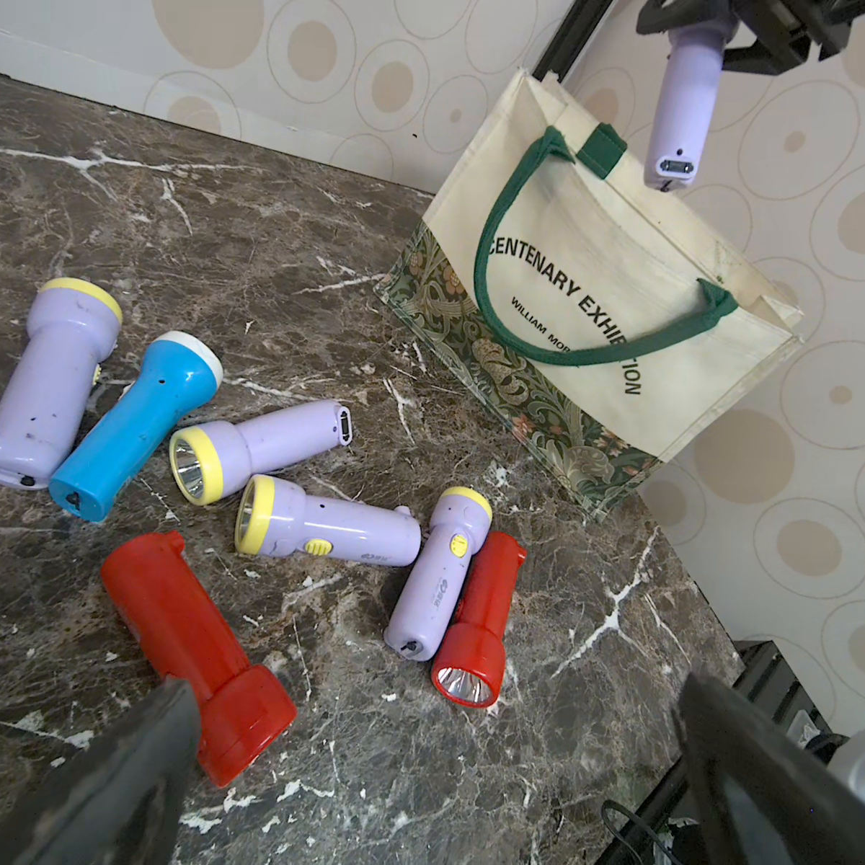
To grab the red flashlight at pixel [176, 623], should the gripper head right or left in the camera's view?
Options: right | left
left
Reading the picture downward from its upper edge, which comes last, the red flashlight at pixel [176, 623] or the blue flashlight at pixel [180, 370]?
Options: the blue flashlight | the red flashlight
the red flashlight
